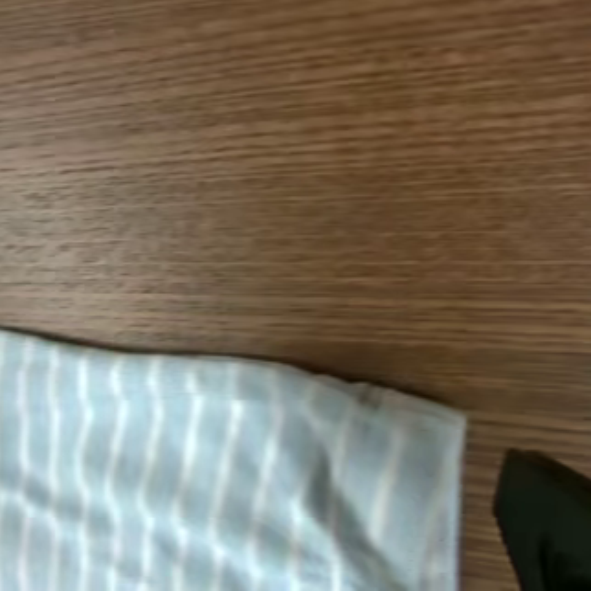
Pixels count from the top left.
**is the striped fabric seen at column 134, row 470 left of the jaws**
yes

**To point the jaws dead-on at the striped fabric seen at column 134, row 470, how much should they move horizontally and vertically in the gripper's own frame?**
1.0 inches left / 1.9 inches down

